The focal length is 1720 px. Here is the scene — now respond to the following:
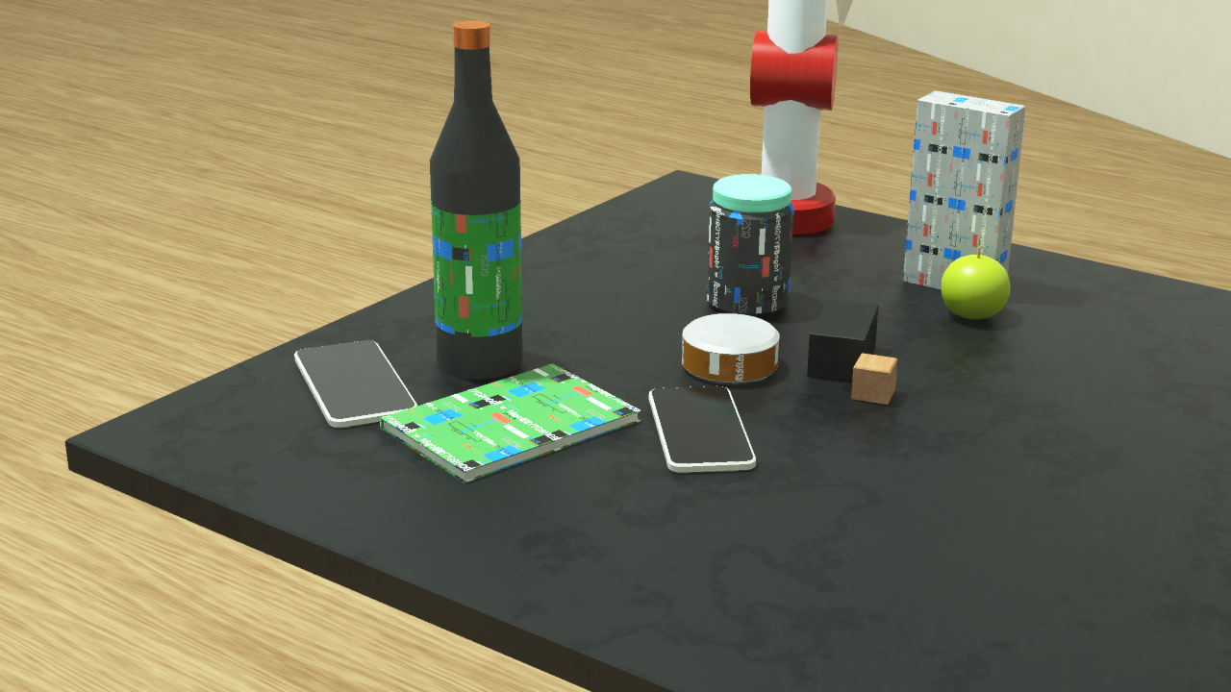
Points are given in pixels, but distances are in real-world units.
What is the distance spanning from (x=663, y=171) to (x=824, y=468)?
2.877 m

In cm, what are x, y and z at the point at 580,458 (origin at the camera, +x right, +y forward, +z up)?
(-2.8, 135.3, -8.9)

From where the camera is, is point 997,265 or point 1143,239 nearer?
point 997,265

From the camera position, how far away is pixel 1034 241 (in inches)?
147.05

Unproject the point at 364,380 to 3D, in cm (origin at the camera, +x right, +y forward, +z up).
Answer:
(-21.4, 146.6, -2.9)

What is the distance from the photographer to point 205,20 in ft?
18.406

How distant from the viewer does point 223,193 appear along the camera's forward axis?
13.086 ft

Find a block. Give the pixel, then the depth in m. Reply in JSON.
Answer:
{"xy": [841, 338], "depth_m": 1.477}

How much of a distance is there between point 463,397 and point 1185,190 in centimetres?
304.8

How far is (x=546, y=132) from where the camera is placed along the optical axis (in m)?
4.471

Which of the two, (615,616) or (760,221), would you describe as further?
(760,221)

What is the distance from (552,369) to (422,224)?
93.18 inches

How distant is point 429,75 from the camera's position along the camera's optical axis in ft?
16.376

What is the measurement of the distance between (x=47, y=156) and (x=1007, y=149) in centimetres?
318.7

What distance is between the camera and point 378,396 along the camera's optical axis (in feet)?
4.712

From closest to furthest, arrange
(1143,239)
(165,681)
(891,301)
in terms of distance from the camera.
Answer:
(891,301)
(165,681)
(1143,239)

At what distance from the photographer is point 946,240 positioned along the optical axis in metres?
1.669

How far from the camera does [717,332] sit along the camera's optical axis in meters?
1.500
